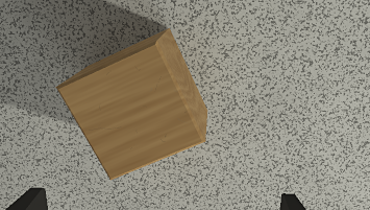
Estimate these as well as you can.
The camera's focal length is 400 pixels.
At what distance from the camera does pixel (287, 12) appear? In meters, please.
0.21 m
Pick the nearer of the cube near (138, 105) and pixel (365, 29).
the cube near (138, 105)
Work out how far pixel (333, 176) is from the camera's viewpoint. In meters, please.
0.24 m
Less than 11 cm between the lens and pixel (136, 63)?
no
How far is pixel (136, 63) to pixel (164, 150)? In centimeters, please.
4 cm
